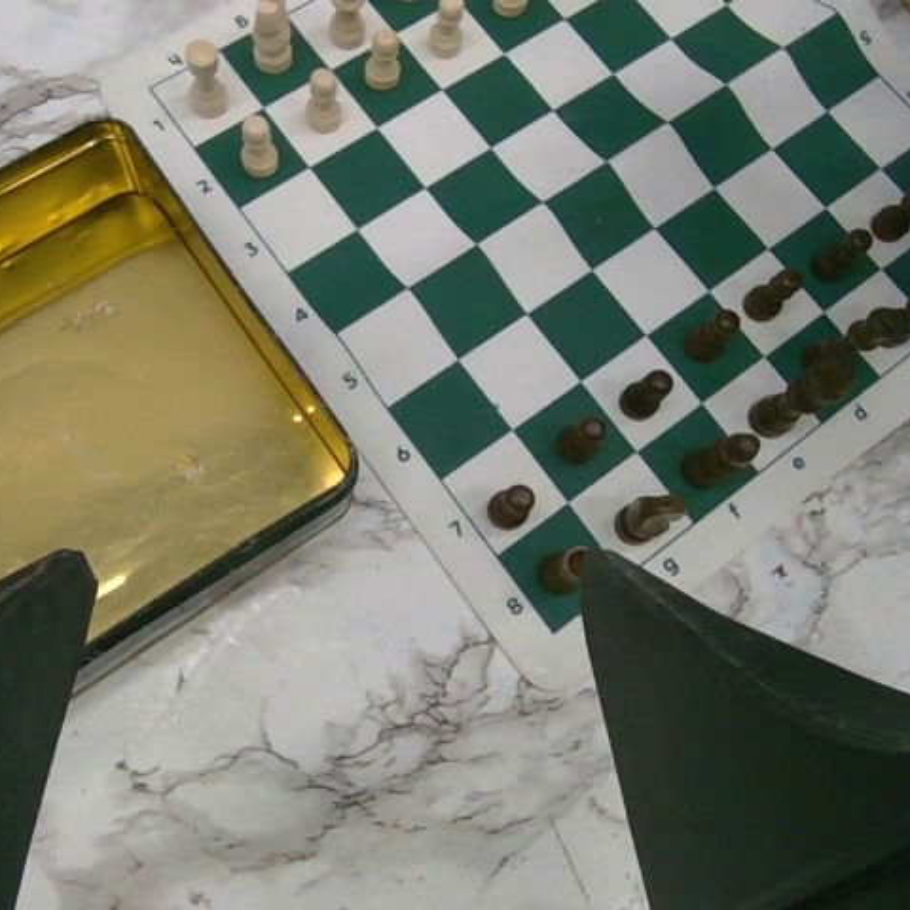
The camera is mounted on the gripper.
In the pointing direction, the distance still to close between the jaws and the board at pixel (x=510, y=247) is 219 millimeters.
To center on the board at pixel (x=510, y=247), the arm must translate right.
